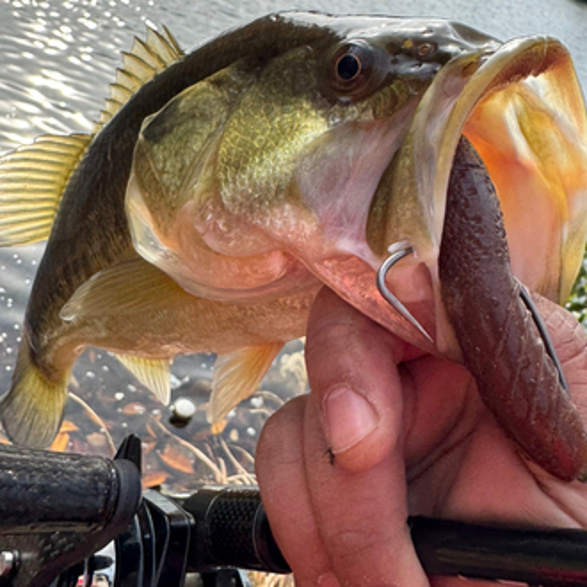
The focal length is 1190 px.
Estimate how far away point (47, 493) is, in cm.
25.5
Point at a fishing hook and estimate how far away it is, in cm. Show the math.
Location: (429, 338)
Edges: (377, 276), (554, 345)
Size in the image = √((554 - 377)² + (345 - 276)²) = 190 px
True size ≈ 4.5 cm
Distance from the camera = focal length · true size / size in the image = 1190 · 4.5 / 190 = 28.2 cm
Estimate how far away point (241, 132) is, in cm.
34.9
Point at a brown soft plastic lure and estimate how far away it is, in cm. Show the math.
Location: (504, 329)
Edges: (458, 148), (564, 479)
Size in the image = √((564 - 458)² + (479 - 148)²) = 348 px
True size ≈ 8.3 cm
Distance from the camera = focal length · true size / size in the image = 1190 · 8.3 / 348 = 28.4 cm
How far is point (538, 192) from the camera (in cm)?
32.4
